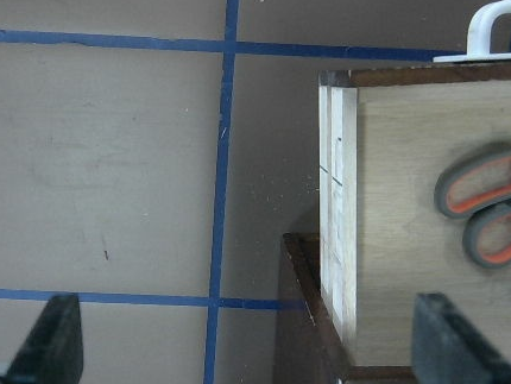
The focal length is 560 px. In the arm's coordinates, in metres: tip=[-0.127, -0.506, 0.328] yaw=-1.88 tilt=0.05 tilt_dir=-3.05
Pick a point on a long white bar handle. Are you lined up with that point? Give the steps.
Long white bar handle: at (480, 25)
Going straight down, the gripper lands at: (220, 111)
Offset right in the image ~ 0.145 m
Offset up in the image ~ 0.071 m
Image right, in the arm's axes = (cos(yaw), sin(yaw)) = (cos(-1.88), sin(-1.88)) = (-0.304, -0.953)
Image up, in the arm's axes = (-sin(yaw), cos(yaw)) = (0.953, -0.304)
Move = offset right * image right + offset up * image up = 0.145 * (-0.304, -0.953) + 0.071 * (0.953, -0.304) = (0.024, -0.160) m
Target = tip + move = (-0.127, -0.506) + (0.024, -0.160) = (-0.103, -0.666) m
Length of the move = sqrt(0.024**2 + (-0.160)**2) = 0.162 m
Lined up (within 0.02 m)? 0.162 >= 0.02, so no
